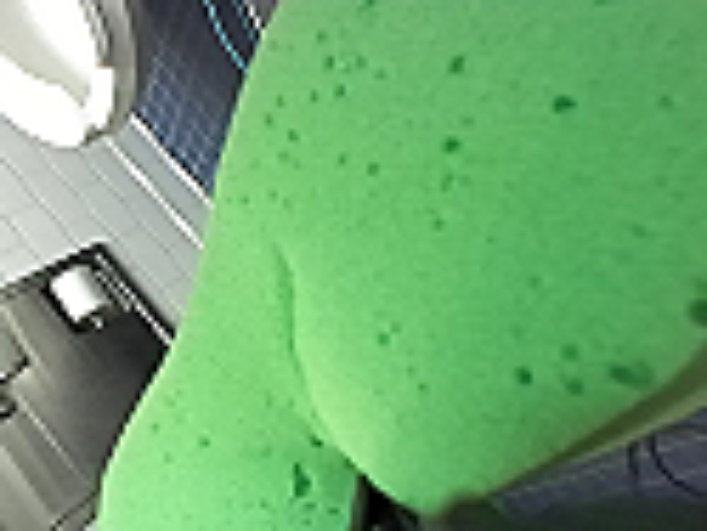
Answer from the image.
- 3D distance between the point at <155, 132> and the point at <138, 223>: 23.6 cm.
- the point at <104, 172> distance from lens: 113.2 cm.
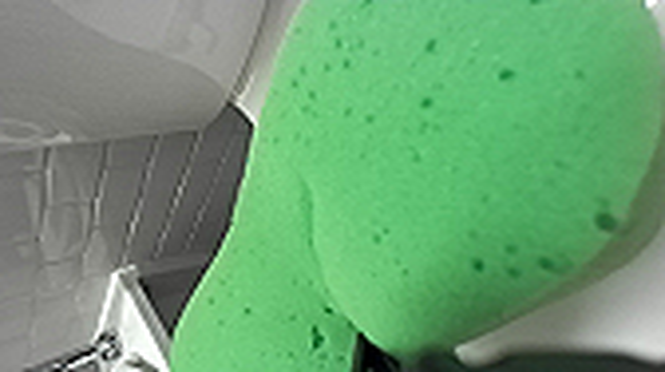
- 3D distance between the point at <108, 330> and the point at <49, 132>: 71.6 cm.
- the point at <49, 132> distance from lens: 34.0 cm.
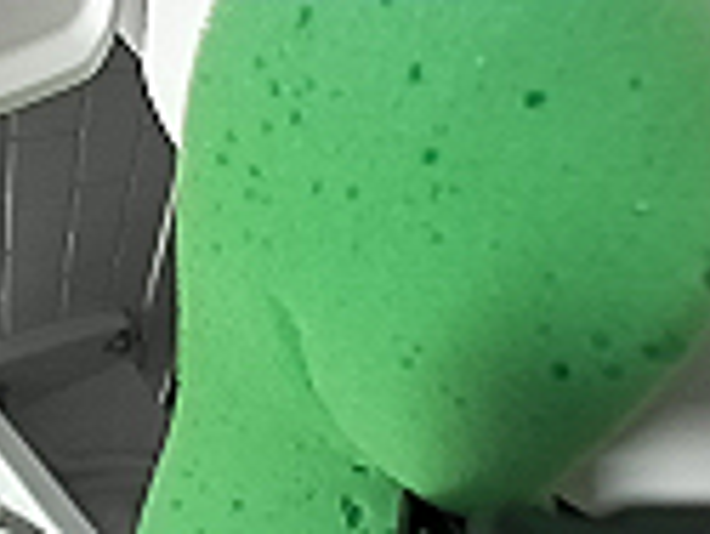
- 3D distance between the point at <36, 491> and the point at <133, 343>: 36.5 cm.
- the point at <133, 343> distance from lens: 91.5 cm.
